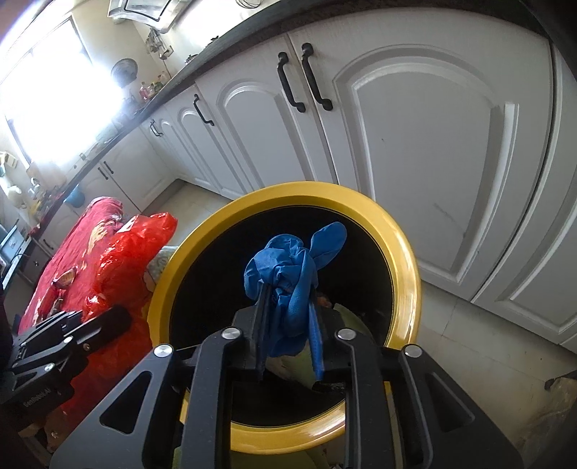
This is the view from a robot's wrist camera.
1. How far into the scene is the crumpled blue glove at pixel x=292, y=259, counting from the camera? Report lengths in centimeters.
Around 11.9 centimeters.
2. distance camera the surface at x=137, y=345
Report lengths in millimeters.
Around 110 millimeters.
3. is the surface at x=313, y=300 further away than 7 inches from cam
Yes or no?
No.
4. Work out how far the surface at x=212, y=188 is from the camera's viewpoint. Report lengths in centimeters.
Around 118.9 centimeters.
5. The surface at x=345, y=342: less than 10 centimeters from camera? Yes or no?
Yes.
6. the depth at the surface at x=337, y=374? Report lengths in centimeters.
Around 6.4 centimeters.
